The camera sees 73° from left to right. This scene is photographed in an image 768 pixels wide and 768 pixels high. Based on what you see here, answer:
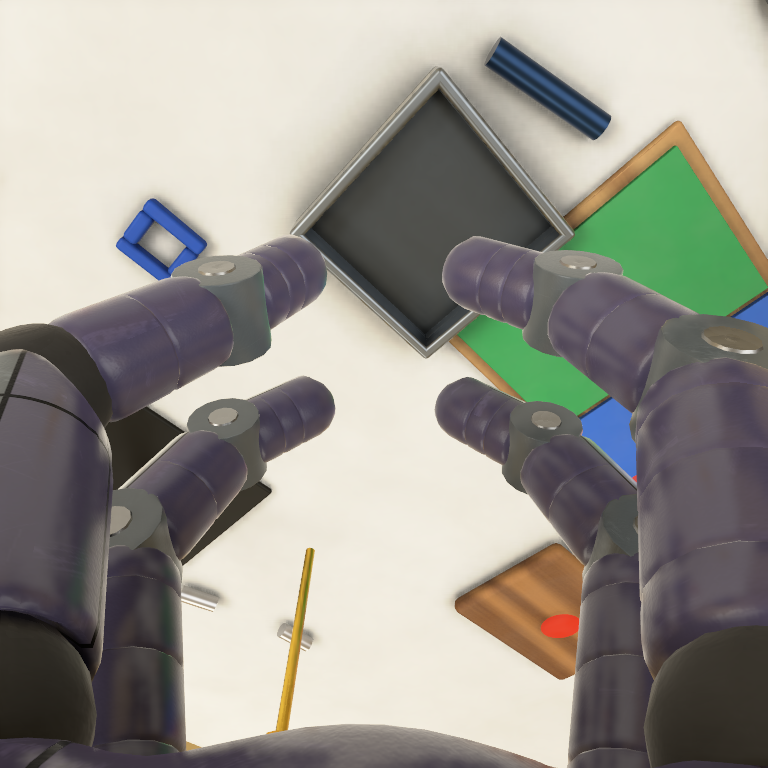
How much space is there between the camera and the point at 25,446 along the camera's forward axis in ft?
0.202

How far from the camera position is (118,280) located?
0.377 m

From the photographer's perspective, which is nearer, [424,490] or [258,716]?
[424,490]

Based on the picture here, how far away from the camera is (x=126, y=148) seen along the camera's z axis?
32.9 centimetres

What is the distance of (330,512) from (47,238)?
32.3 cm

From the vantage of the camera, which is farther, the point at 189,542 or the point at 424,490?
the point at 424,490

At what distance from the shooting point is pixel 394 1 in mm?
288

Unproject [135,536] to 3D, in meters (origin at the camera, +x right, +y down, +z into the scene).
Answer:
(-0.051, 0.031, 0.106)

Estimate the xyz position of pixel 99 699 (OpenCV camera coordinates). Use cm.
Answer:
(-4.3, 4.8, 7.9)

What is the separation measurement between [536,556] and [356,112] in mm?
432

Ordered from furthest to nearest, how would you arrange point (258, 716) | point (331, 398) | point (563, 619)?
point (258, 716) → point (563, 619) → point (331, 398)

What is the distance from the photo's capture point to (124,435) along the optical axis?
44.6cm

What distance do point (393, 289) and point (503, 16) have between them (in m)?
0.171

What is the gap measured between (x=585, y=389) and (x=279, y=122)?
0.294m

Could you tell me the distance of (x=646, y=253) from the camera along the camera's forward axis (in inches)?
13.87

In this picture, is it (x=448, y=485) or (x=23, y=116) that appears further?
(x=448, y=485)

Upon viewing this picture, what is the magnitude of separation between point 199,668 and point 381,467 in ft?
1.338

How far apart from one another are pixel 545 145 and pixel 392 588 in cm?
45.2

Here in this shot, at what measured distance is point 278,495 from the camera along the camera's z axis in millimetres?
491

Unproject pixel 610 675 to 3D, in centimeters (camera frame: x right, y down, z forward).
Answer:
(3.7, 4.7, 8.4)

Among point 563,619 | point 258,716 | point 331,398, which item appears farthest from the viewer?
point 258,716

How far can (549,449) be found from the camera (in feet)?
0.431

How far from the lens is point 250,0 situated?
28.8cm
